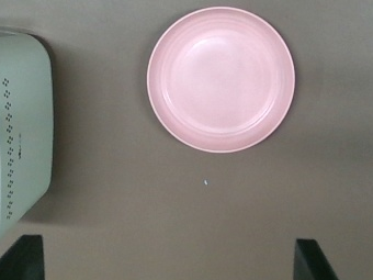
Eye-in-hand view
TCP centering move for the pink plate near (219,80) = right by 4 cm, then up by 5 cm
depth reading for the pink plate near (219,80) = 60 cm
